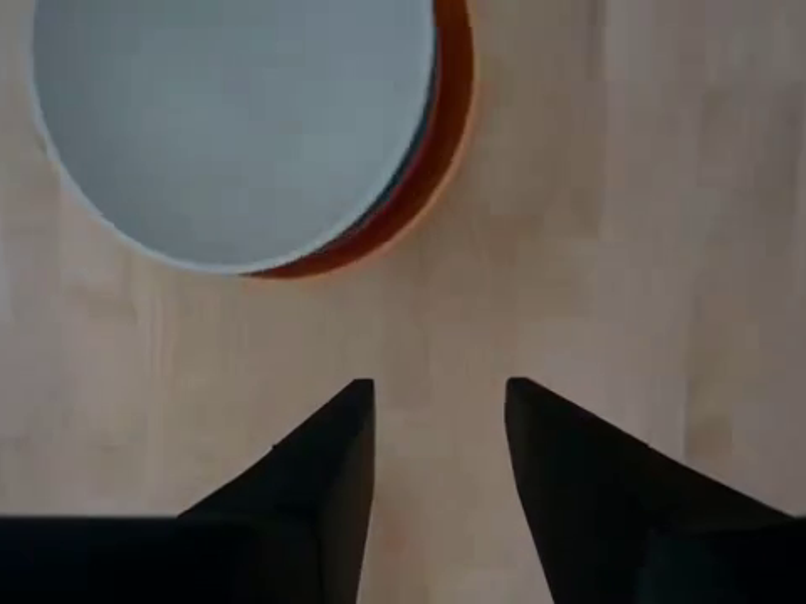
Relative to the end effector, the white bowl at [232, 108] falls on the left.
Aligning the fingers with the white bowl at [232, 108], as seen in the wrist camera, takes a vertical move of 6 cm up.
In the pointing direction, the distance still to close between the jaws and the white bowl at [232, 108] is 13 cm.
